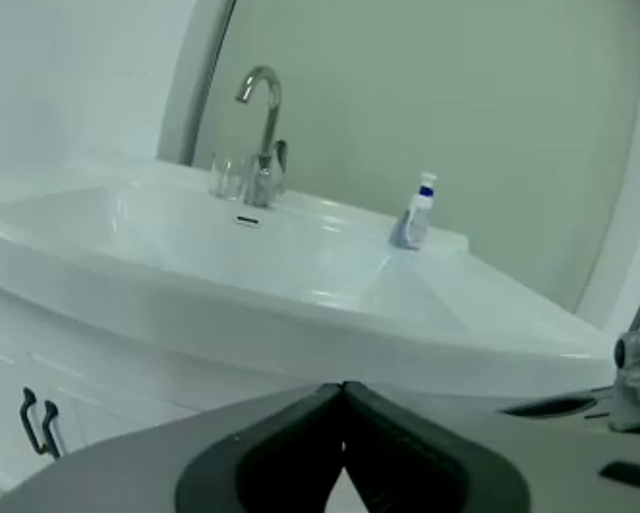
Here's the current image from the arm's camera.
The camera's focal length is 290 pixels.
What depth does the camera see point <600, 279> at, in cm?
93.4cm

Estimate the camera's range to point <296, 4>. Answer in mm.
651mm

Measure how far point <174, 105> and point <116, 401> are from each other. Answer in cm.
63.0cm

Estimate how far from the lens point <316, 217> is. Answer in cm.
61.6cm

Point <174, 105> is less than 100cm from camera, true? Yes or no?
yes

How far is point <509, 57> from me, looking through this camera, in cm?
70.9cm

